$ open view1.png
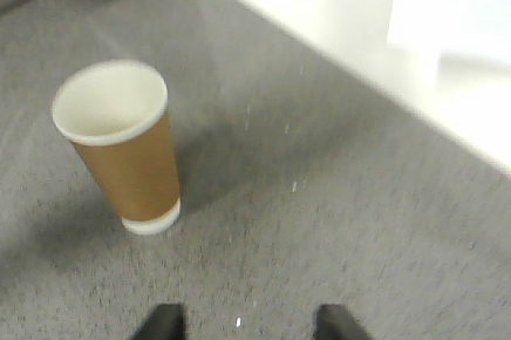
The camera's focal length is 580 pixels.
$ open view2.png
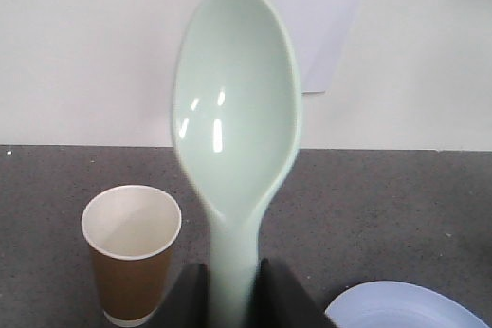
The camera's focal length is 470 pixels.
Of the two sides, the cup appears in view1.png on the left.
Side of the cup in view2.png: left.
